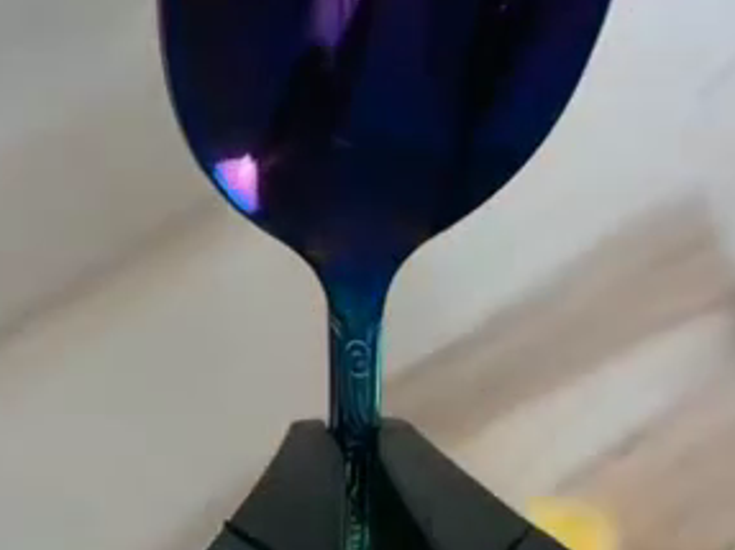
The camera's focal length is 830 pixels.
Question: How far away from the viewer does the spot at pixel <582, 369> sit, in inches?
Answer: 7.6

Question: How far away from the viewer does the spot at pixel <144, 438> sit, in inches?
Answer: 6.7

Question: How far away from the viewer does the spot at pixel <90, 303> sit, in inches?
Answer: 6.5

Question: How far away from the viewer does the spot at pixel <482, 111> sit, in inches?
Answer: 3.5

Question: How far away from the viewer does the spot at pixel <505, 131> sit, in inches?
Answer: 3.5

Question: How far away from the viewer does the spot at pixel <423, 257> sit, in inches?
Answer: 7.2

